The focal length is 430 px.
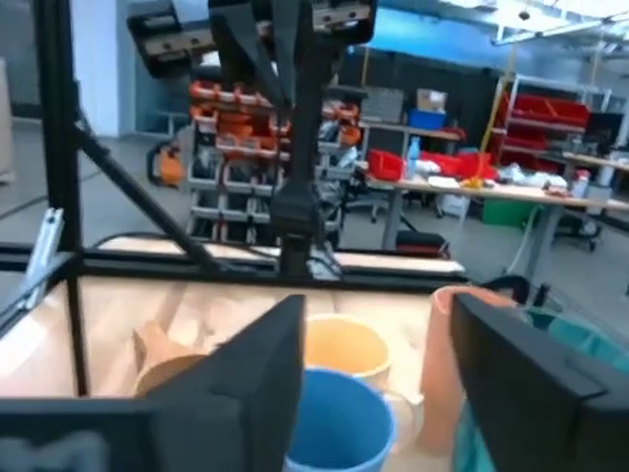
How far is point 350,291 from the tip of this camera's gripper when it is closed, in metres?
0.64

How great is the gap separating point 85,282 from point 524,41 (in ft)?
16.36

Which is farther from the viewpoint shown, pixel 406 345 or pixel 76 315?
pixel 406 345

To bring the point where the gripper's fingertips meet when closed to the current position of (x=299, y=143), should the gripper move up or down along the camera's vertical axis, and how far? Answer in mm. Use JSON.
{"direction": "up", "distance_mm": 163}

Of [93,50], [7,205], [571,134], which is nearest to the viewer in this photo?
[7,205]

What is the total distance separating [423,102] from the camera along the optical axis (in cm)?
387.7

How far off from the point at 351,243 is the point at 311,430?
293.2 centimetres

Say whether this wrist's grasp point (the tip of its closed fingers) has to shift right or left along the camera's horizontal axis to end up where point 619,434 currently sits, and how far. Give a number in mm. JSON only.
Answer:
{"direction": "right", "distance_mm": 20}

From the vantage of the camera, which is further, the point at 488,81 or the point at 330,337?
the point at 488,81

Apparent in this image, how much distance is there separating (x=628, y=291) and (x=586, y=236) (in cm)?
108.6

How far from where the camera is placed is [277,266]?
2.461 ft

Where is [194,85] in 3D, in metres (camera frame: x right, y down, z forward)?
(-0.606, -0.763, 2.189)

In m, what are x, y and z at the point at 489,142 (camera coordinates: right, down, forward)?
(1.664, -0.889, 3.937)

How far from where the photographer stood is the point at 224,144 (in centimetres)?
221.2

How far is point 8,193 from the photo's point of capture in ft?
12.12

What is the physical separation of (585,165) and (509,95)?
999mm

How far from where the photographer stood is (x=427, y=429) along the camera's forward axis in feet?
1.17

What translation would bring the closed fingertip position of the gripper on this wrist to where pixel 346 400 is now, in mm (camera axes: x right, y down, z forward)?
(4, 86, 161)

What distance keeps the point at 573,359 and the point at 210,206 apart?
2312mm

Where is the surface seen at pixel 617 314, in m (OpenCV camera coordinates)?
(2.071, 0.533, 2.761)

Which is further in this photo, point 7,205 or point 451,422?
point 7,205

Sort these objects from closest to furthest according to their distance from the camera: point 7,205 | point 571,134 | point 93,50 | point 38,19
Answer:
point 38,19
point 7,205
point 571,134
point 93,50

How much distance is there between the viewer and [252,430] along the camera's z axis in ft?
0.21

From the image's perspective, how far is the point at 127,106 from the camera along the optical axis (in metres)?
4.88

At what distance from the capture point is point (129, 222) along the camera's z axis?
10.135ft

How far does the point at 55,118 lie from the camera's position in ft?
1.98

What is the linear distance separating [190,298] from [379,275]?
1.107ft
